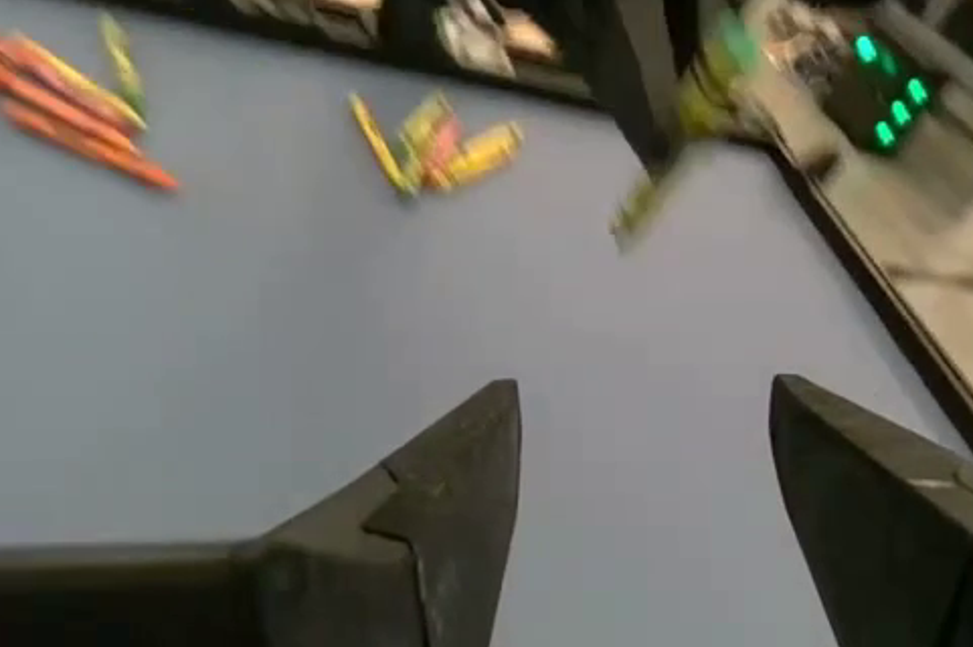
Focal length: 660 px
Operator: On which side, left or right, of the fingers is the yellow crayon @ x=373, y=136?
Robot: left
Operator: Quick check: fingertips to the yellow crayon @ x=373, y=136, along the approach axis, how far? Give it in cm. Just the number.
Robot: 36.0
